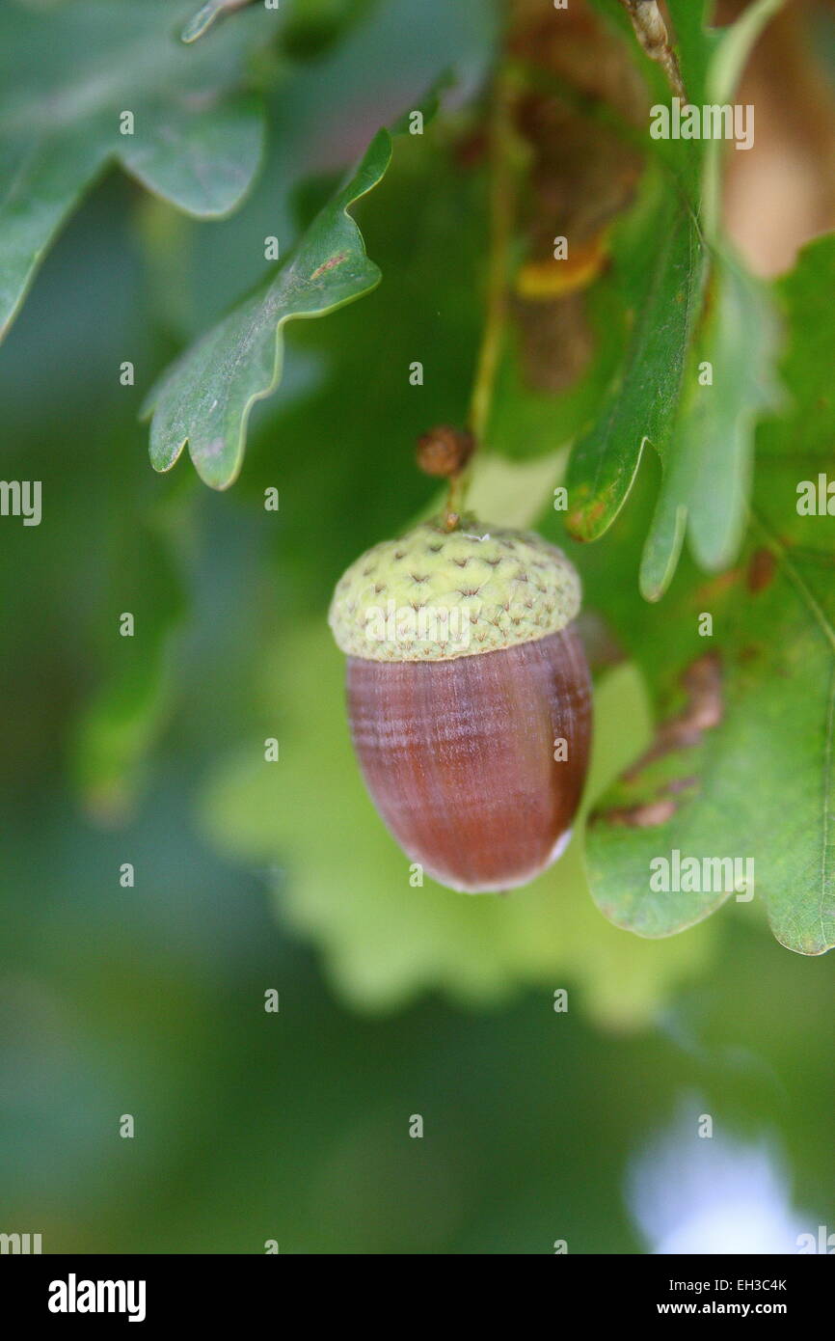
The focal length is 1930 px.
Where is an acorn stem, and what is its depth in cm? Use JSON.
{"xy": [497, 263], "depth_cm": 15.5}
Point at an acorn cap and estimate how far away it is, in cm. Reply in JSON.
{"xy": [452, 593], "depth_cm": 13.5}
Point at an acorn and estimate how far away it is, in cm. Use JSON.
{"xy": [468, 697], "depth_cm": 13.2}
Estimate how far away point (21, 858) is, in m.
0.231
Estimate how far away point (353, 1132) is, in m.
0.232
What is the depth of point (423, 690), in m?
0.132
